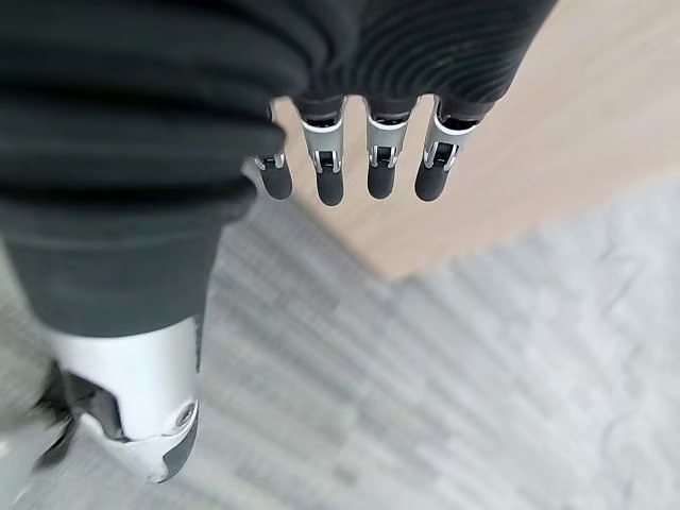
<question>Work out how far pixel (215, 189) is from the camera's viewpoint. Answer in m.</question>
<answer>0.062m</answer>
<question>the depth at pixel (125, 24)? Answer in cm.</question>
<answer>4.2cm</answer>
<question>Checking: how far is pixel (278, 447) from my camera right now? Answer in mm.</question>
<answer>586mm</answer>
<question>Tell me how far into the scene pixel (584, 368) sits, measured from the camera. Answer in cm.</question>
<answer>110.2cm</answer>
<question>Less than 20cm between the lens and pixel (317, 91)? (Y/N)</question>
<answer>Y</answer>
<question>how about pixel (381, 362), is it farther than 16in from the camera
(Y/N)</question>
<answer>Y</answer>
